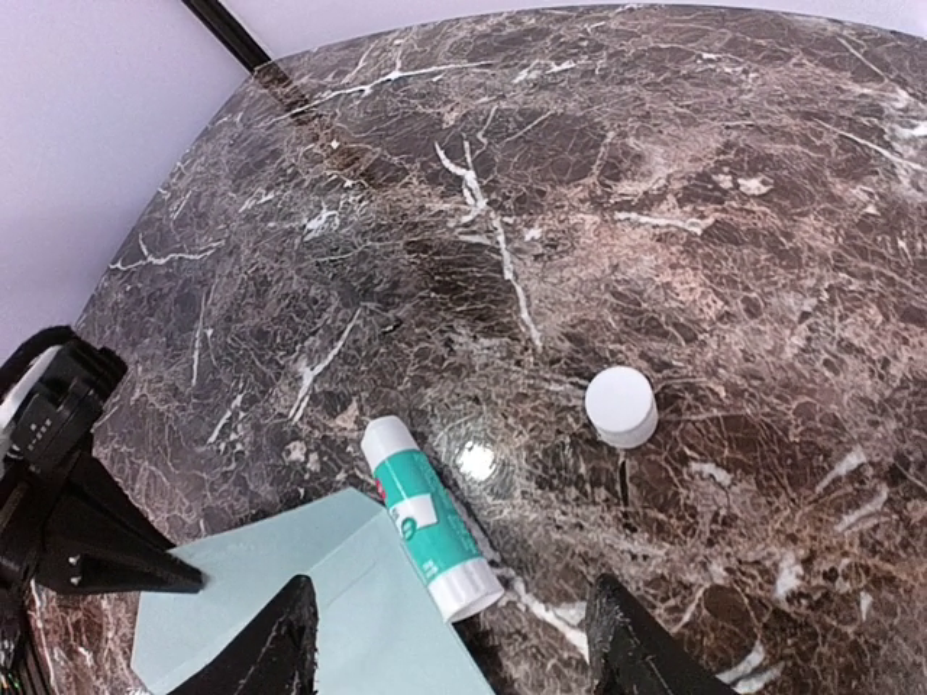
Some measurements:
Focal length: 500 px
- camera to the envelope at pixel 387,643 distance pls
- I'd estimate 17.5cm.
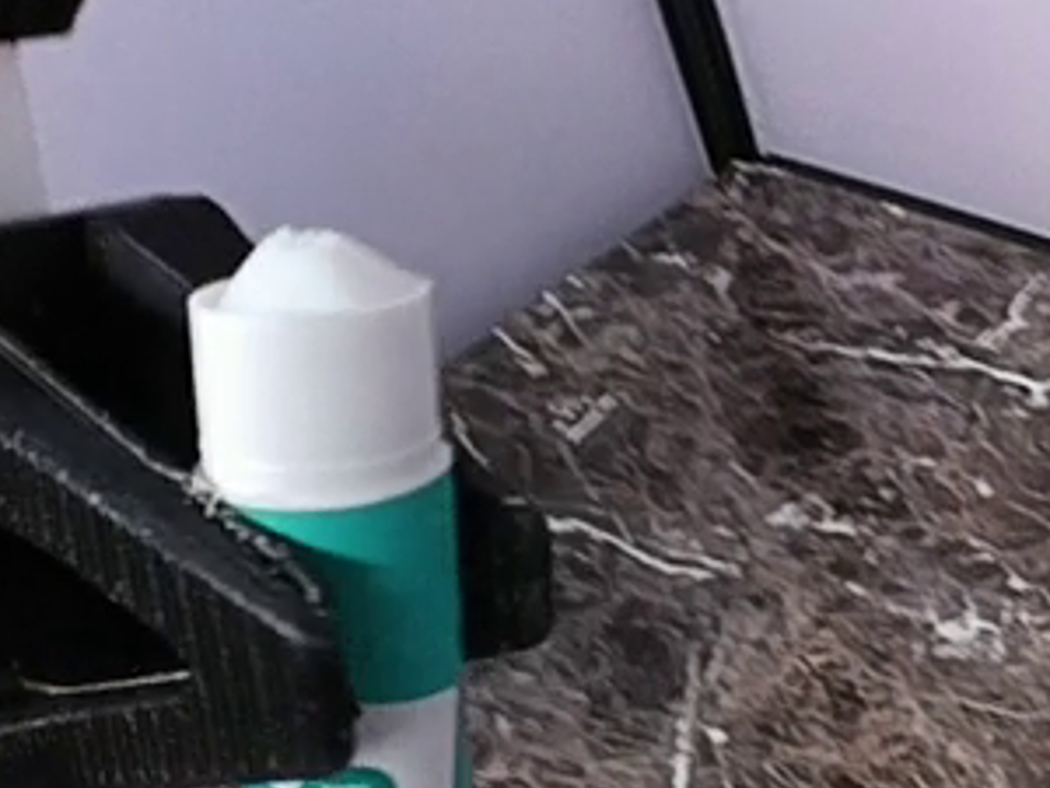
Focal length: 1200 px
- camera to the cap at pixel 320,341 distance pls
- I'd estimate 9.8cm.
